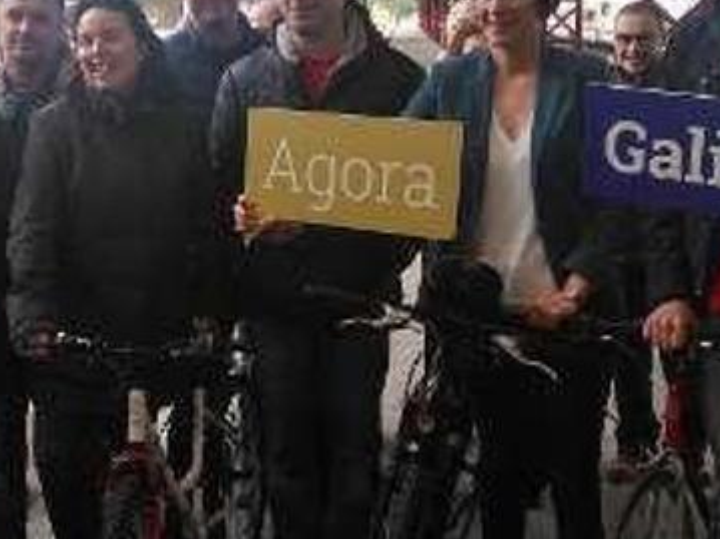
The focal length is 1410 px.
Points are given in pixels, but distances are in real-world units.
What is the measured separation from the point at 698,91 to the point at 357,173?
826 millimetres

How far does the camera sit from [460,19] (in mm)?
5358

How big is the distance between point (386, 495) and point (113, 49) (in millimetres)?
1324

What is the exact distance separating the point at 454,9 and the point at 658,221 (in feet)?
8.64

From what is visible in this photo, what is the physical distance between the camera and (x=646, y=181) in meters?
3.20

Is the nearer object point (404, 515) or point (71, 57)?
point (404, 515)

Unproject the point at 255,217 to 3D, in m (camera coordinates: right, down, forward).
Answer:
(-0.27, -0.13, 3.60)

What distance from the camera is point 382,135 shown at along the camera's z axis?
349 cm

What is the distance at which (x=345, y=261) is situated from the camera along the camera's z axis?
3936mm

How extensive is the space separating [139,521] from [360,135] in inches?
43.2

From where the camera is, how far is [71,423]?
3.73m

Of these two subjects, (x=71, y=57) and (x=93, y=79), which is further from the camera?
(x=71, y=57)

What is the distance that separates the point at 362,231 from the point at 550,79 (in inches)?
26.5

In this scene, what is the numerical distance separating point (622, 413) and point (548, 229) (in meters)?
1.48

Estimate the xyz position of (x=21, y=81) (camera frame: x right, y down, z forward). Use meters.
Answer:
(-1.05, -0.59, 4.37)

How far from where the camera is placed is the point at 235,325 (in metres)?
4.31

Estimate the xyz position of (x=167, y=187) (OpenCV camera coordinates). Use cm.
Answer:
(-51, -22, 371)

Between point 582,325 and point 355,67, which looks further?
point 355,67

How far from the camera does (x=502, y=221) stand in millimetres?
3589

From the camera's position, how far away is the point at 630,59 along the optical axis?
583 cm

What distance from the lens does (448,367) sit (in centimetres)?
336
